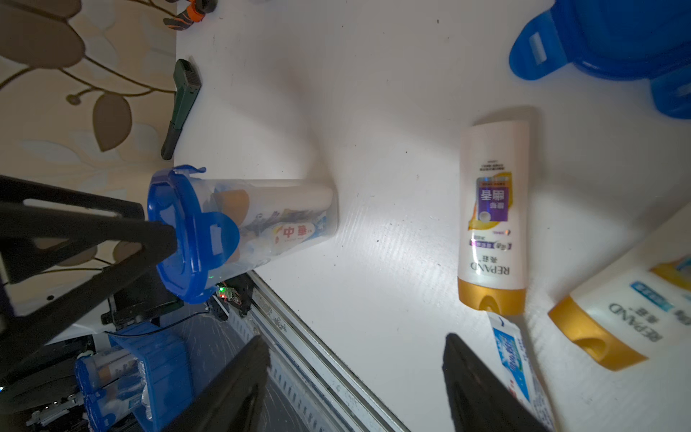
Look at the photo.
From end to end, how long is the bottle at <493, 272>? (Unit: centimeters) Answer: 11.6 cm
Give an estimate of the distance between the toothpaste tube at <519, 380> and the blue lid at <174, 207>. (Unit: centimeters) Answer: 25.0 cm
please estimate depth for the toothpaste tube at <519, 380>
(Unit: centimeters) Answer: 16.5 cm
